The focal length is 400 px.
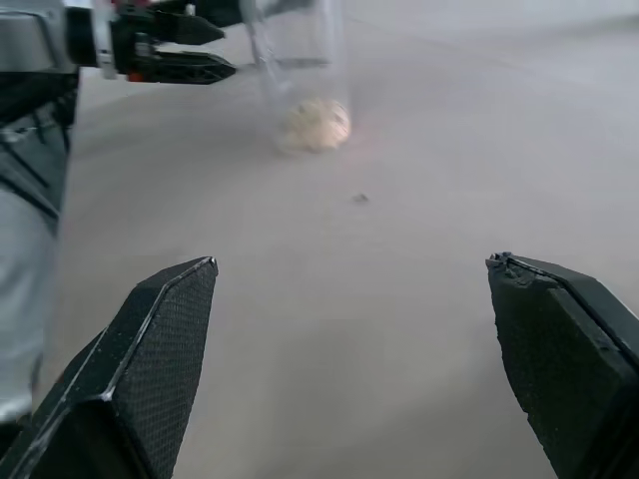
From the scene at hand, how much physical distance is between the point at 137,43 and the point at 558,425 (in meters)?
0.38

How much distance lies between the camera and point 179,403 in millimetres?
73

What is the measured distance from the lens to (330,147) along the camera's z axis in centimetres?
29.5

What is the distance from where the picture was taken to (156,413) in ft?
0.21

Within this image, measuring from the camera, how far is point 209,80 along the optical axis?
1.173ft

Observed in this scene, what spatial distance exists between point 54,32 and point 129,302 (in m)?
0.34

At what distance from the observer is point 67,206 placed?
30.9 centimetres

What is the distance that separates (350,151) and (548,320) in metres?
0.23

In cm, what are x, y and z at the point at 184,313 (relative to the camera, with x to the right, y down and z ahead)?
(-2.7, 1.5, 7.9)

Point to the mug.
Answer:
(295, 50)

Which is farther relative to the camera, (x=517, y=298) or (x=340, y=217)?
(x=340, y=217)

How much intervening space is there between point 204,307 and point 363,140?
0.754ft

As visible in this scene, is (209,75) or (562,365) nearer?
(562,365)

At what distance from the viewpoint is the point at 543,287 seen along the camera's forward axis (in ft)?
0.24

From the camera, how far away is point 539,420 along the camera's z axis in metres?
0.07

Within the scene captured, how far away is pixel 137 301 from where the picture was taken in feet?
0.23

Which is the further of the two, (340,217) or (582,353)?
(340,217)

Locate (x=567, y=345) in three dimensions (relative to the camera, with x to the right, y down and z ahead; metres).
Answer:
(0.043, 0.018, 0.067)
